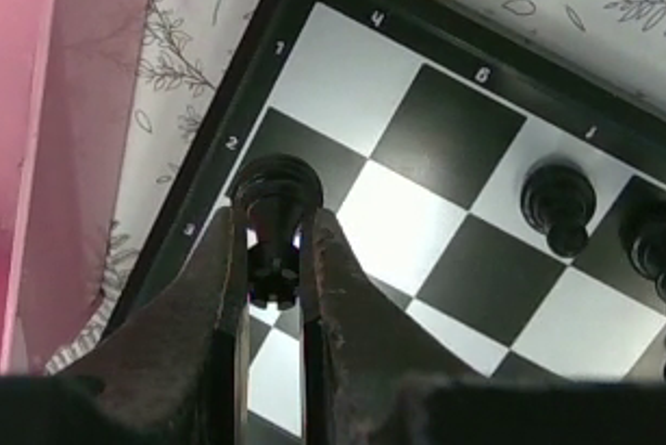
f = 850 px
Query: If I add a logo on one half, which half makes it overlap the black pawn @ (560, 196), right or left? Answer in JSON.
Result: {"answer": "right"}
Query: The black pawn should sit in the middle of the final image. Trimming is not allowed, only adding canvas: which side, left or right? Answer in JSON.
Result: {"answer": "right"}
